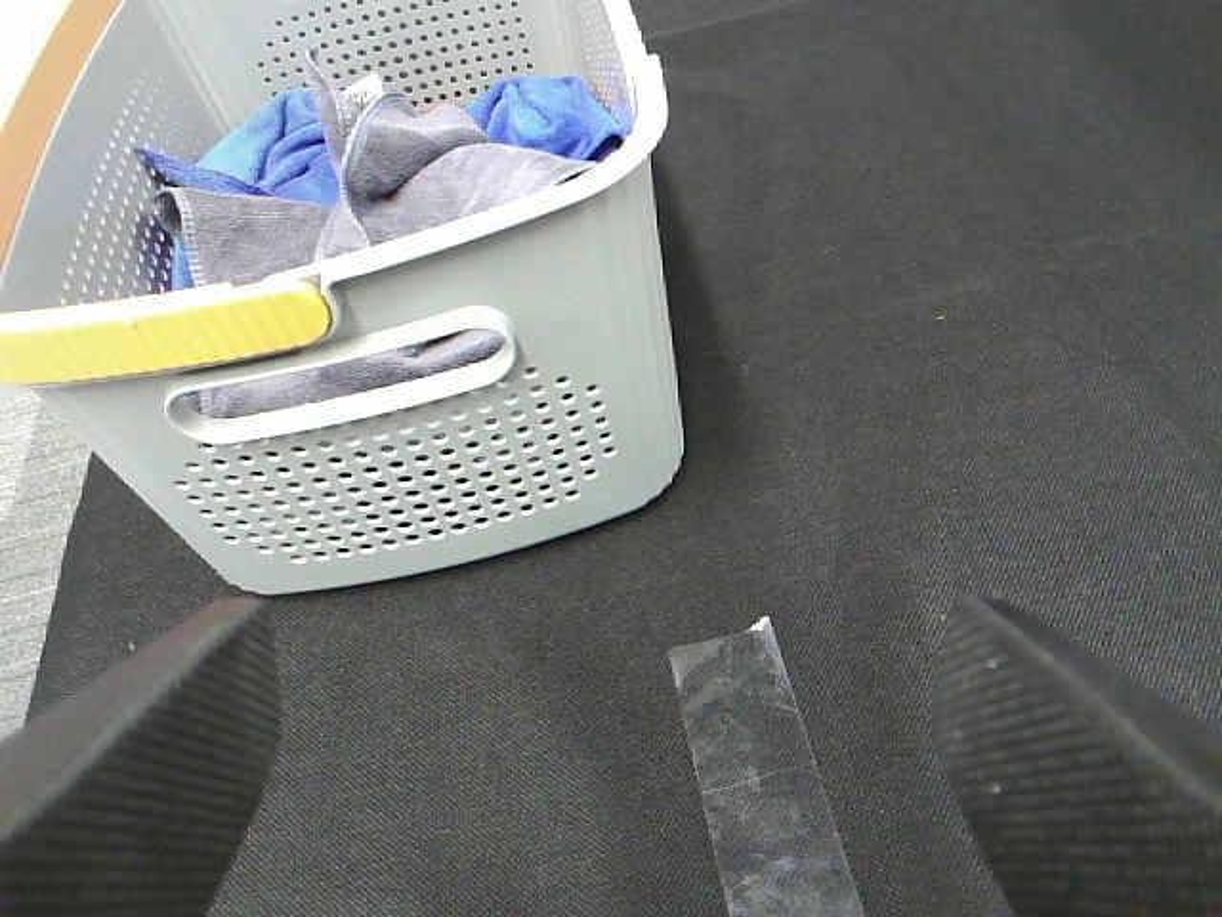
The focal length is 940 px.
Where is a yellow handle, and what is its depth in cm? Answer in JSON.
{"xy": [174, 335], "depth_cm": 29.1}
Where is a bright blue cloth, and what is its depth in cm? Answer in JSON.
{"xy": [289, 134], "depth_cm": 55.8}
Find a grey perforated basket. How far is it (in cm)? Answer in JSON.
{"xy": [480, 480], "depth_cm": 38.4}
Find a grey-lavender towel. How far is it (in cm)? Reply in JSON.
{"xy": [411, 170], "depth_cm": 45.9}
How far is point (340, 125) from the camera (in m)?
0.496
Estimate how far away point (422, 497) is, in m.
0.385
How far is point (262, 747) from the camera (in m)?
0.115
